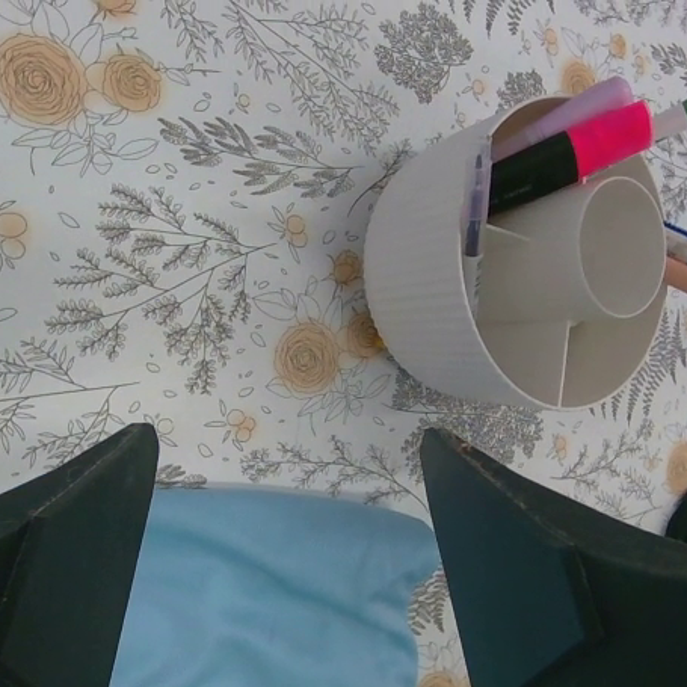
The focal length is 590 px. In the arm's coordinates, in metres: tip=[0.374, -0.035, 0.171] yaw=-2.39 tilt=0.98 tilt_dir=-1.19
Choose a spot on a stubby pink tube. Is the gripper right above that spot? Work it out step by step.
Stubby pink tube: at (612, 94)
Spot straight below the gripper: (141, 408)
Gap right in the image ≈ 0.171 m
Gap up in the image ≈ 0.138 m
Image right, in the arm's axes = (cos(yaw), sin(yaw)) = (cos(-2.39), sin(-2.39)) = (-0.731, -0.683)
Image up, in the arm's axes = (-sin(yaw), cos(yaw)) = (0.683, -0.731)
Move = gap right * image right + gap up * image up = 0.171 * (-0.731, -0.683) + 0.138 * (0.683, -0.731) = (-0.031, -0.218) m
New position = tip + move = (0.374, -0.035) + (-0.031, -0.218) = (0.343, -0.253) m
Distance to move = sqrt((-0.031)^2 + (-0.218)^2) = 0.220 m
Lined up (within 0.02 m)? 0.220 >= 0.02, so no
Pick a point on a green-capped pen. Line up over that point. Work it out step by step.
Green-capped pen: at (683, 117)
Spot straight below the gripper: (141, 408)
Gap right in the image ≈ 0.218 m
Gap up in the image ≈ 0.137 m
Image right, in the arm's axes = (cos(yaw), sin(yaw)) = (cos(-2.39), sin(-2.39)) = (-0.731, -0.683)
Image up, in the arm's axes = (-sin(yaw), cos(yaw)) = (0.683, -0.731)
Move = gap right * image right + gap up * image up = 0.218 * (-0.731, -0.683) + 0.137 * (0.683, -0.731) = (-0.066, -0.249) m
New position = tip + move = (0.374, -0.035) + (-0.066, -0.249) = (0.308, -0.284) m
Distance to move = sqrt((-0.066)^2 + (-0.249)^2) = 0.258 m
Lined up before the move (within 0.02 m)? 0.258 >= 0.02, so no
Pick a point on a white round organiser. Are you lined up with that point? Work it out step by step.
White round organiser: at (557, 363)
Spot straight below the gripper: (141, 408)
Gap right in the image ≈ 0.174 m
Gap up in the image ≈ 0.022 m
Image right, in the arm's axes = (cos(yaw), sin(yaw)) = (cos(-2.39), sin(-2.39)) = (-0.731, -0.683)
Image up, in the arm's axes = (-sin(yaw), cos(yaw)) = (0.683, -0.731)
Move = gap right * image right + gap up * image up = 0.174 * (-0.731, -0.683) + 0.022 * (0.683, -0.731) = (-0.112, -0.135) m
New position = tip + move = (0.374, -0.035) + (-0.112, -0.135) = (0.262, -0.170) m
Distance to move = sqrt((-0.112)^2 + (-0.135)^2) = 0.175 m
Lined up (within 0.02 m)? 0.175 >= 0.02, so no
